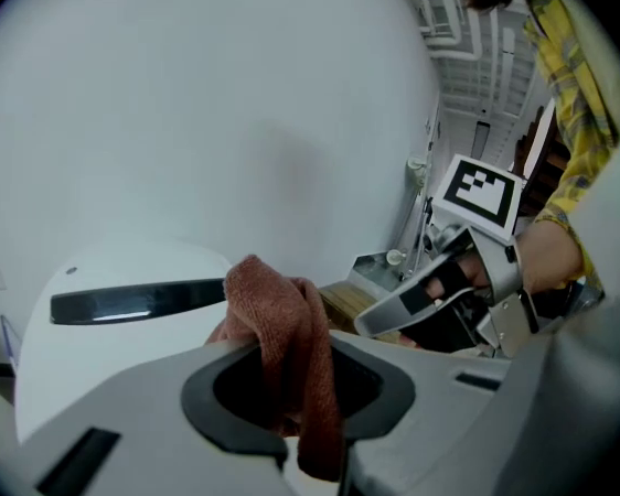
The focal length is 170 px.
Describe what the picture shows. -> A gripper holds a reddish-brown cloth near a white surface with a long glossy black part, while a person in a yellow plaid shirt holds another device bearing a black-and-white square marker.
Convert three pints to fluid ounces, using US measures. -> 48 fluid ounces
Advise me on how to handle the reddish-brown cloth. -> Pinch a thick fold of it firmly so that the soft fabric doesn't slip out.
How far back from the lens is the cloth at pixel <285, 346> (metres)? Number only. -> 0.075
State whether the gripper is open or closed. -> Closed on a cloth
